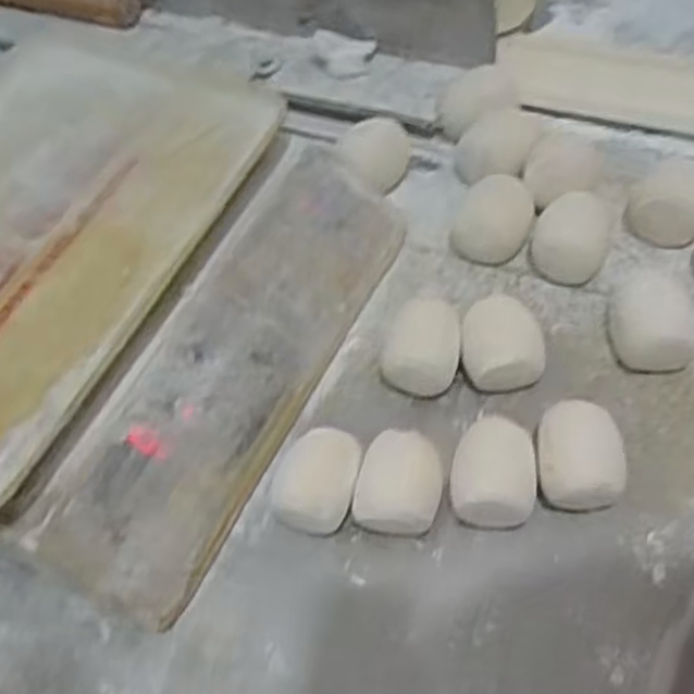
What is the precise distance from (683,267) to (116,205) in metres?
0.38

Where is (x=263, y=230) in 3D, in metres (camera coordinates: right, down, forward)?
(-0.053, -0.074, 0.565)

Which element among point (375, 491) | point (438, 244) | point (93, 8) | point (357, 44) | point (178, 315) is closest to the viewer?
point (375, 491)

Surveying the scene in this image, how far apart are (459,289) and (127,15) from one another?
0.44 meters

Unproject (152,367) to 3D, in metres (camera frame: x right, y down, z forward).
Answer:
(-0.115, 0.015, 0.514)

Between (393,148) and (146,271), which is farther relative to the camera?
(393,148)

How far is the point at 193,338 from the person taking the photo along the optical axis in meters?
0.53

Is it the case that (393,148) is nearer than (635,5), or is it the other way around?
(393,148)

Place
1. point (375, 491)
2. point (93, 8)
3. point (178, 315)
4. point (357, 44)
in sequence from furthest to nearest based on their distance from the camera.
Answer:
point (93, 8), point (357, 44), point (178, 315), point (375, 491)

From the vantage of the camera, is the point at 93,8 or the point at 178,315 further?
the point at 93,8

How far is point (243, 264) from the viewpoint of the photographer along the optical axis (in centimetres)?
55.1

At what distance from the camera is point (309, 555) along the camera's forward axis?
496mm

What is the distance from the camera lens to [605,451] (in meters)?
0.46

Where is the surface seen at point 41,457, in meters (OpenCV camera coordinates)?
(-0.167, 0.063, 0.473)

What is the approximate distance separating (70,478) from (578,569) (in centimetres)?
29.7

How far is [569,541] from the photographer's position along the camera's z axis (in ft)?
1.58

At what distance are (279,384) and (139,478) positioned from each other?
109mm

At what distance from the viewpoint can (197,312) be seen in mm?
534

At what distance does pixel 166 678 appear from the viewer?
0.48 metres

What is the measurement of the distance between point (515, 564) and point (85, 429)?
0.26 m

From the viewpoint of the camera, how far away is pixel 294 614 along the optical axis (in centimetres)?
47.9

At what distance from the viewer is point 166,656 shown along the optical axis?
0.49 m
